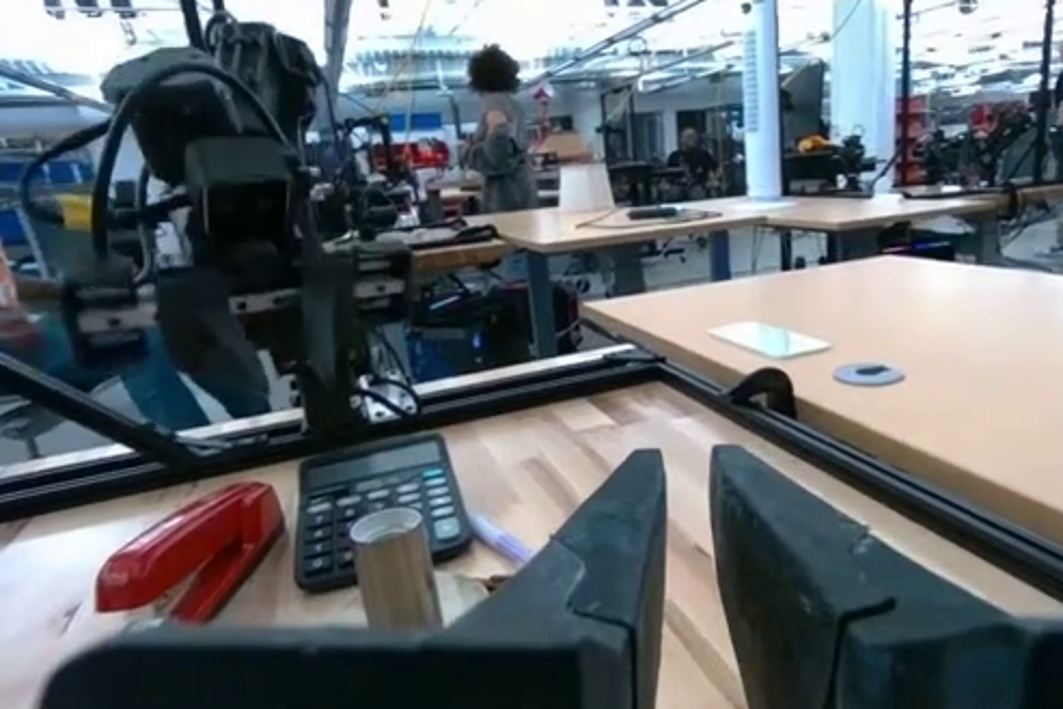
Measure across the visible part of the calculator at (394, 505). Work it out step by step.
True size ≈ 11.7 cm
Endpoints: (296, 530), (457, 490)
Apparent size = √((457 - 296)² + (530 - 490)²) = 166 px
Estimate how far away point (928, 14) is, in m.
4.45
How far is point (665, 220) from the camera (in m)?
2.63
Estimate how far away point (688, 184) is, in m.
4.69
